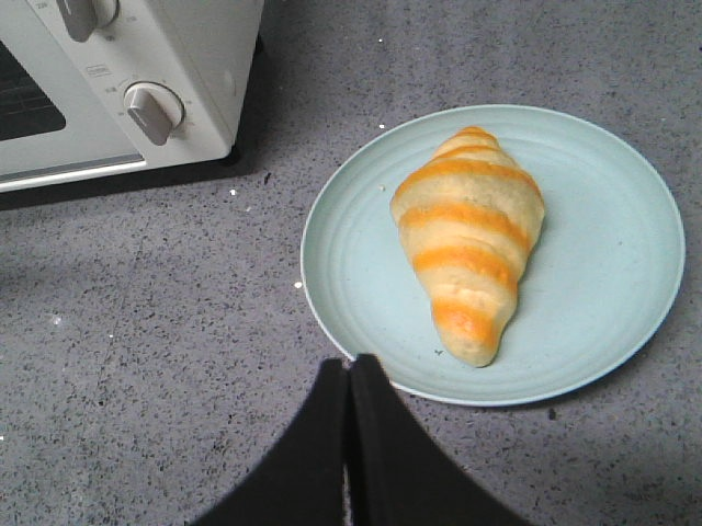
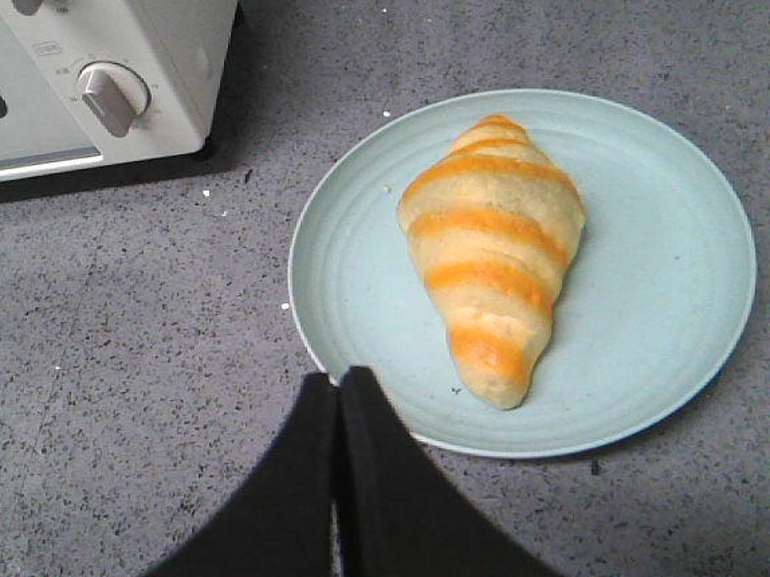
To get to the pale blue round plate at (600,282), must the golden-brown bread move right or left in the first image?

right

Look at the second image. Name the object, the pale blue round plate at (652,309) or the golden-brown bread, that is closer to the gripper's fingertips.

the golden-brown bread

